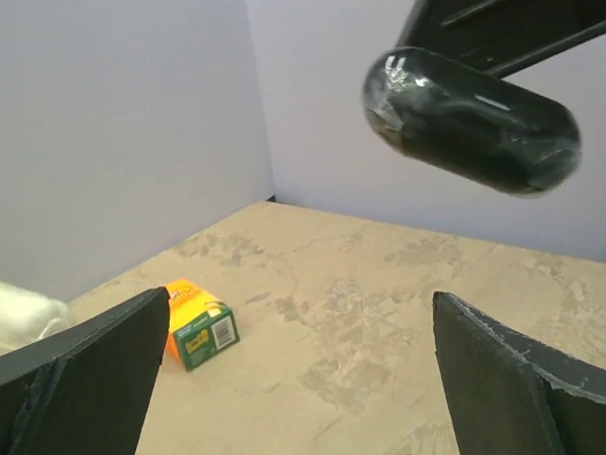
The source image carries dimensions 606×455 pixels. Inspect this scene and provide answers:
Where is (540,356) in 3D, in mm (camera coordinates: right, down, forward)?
(50, 27, 91)

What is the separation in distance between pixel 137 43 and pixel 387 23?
39.3 centimetres

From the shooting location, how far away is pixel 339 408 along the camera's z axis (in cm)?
43.4

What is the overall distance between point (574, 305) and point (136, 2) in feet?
2.457

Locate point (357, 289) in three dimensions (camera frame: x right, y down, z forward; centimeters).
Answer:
(7.5, 8.5, 61.9)

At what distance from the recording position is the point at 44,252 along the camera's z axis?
2.140 feet

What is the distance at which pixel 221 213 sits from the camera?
903mm

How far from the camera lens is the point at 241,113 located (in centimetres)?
90.3

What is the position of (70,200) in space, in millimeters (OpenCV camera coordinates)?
(-339, -39, 671)

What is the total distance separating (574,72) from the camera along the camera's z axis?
57.6 centimetres

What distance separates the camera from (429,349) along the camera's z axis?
491 mm

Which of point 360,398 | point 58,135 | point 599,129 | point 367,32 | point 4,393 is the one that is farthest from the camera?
point 367,32

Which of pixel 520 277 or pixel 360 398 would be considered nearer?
pixel 360 398

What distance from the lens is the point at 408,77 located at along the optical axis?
12.0 cm

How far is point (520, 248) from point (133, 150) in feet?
2.047

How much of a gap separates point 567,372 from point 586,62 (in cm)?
62.7

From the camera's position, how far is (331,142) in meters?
0.870

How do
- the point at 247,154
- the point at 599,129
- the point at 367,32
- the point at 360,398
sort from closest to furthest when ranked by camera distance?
the point at 360,398, the point at 599,129, the point at 367,32, the point at 247,154

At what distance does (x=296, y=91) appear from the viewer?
87.5cm

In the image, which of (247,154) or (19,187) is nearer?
(19,187)

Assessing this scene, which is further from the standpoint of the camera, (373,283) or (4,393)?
(373,283)

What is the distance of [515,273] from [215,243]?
1.612 feet

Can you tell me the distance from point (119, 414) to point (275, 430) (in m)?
0.338
